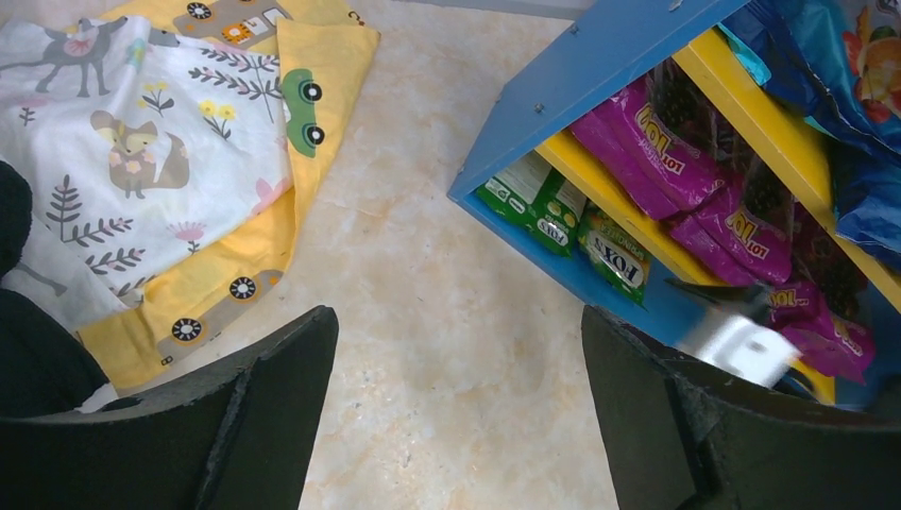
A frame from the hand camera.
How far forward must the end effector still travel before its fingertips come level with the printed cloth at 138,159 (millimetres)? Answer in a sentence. It's 172 mm.
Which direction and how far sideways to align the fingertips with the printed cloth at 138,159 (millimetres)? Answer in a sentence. I'd say 222 mm left.
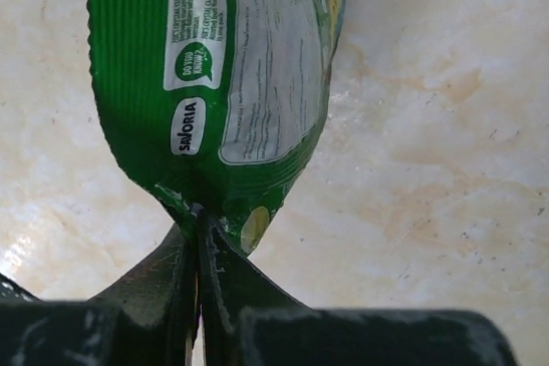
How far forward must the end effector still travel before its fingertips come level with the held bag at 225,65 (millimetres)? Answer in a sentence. It's 8 mm.
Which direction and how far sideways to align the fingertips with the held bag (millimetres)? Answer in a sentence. I'd say 8 mm right.
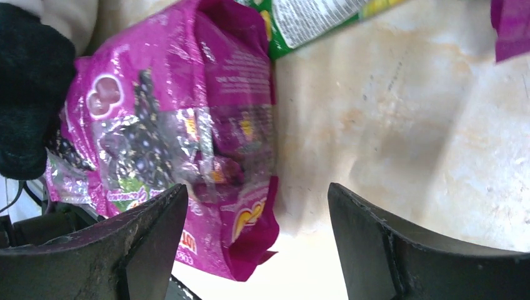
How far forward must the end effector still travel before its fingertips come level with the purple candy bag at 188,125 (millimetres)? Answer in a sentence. It's 20 mm.
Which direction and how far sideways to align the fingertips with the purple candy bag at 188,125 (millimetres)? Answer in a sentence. I'd say 36 mm left.
